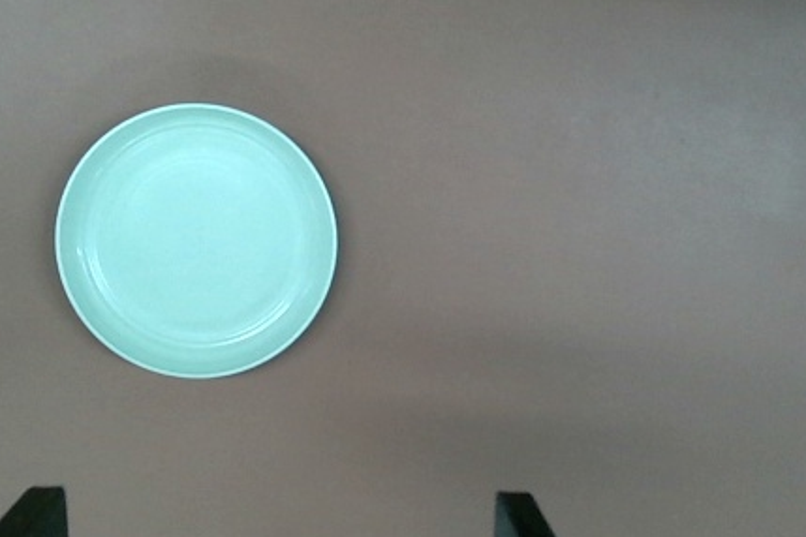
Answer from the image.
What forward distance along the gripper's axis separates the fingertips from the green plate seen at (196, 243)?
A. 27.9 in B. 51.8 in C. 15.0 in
C
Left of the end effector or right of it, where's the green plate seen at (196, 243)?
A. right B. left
B
